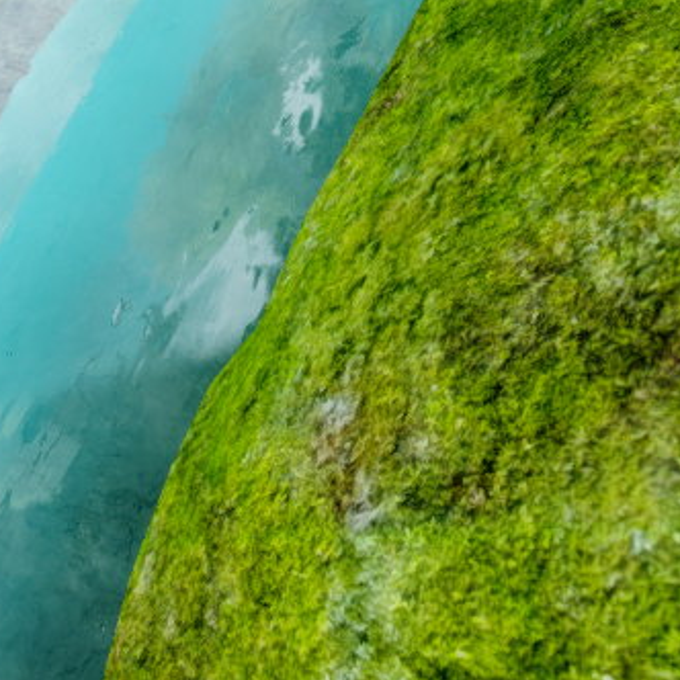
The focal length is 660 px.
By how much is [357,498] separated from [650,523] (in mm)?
455

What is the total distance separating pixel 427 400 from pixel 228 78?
1067 inches

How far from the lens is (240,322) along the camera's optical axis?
2353cm

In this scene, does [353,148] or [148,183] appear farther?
[148,183]

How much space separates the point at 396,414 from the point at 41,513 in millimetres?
24514

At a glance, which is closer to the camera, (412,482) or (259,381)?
(412,482)

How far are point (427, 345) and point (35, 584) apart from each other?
1013 inches

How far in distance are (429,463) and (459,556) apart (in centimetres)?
13

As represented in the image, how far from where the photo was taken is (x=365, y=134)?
1.87 meters

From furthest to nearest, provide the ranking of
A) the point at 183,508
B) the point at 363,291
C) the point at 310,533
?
the point at 183,508, the point at 363,291, the point at 310,533

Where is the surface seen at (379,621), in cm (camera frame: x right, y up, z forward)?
(6, -38, 93)

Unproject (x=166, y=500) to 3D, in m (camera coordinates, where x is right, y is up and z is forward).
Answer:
(-0.36, -0.34, 1.55)

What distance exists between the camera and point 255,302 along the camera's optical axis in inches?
924

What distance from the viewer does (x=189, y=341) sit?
2341 cm

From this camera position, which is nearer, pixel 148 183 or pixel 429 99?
pixel 429 99

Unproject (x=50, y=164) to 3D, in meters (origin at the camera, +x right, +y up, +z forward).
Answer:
(-11.26, 7.15, 28.44)

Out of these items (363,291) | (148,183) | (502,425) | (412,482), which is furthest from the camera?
(148,183)

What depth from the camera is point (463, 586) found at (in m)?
0.84

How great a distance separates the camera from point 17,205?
28.3 m

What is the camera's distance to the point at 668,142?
802 mm

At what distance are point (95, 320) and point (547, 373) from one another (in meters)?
26.3

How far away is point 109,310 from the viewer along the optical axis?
25.8 m

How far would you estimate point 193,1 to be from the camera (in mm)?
28819
